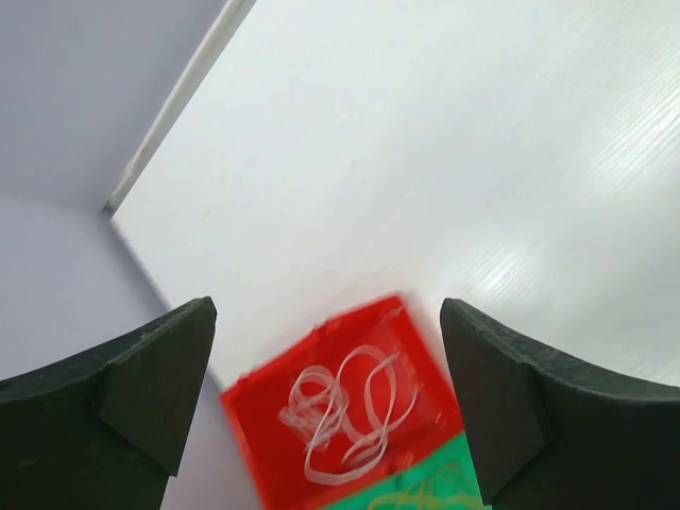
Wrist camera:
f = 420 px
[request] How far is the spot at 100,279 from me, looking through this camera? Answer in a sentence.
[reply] The estimated depth of the spot at 100,279 from the camera is 49.3cm.
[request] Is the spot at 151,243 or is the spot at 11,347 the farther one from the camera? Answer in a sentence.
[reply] Of the spot at 151,243 and the spot at 11,347, the more remote from the camera is the spot at 151,243.
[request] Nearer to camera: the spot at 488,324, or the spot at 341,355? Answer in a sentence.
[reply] Of the two, the spot at 488,324 and the spot at 341,355, the one nearest the camera is the spot at 488,324.
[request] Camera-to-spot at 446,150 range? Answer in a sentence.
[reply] By my estimate, the spot at 446,150 is 37.3cm from the camera.
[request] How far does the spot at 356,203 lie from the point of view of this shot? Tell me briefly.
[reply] The spot at 356,203 lies at roughly 40.7cm from the camera.
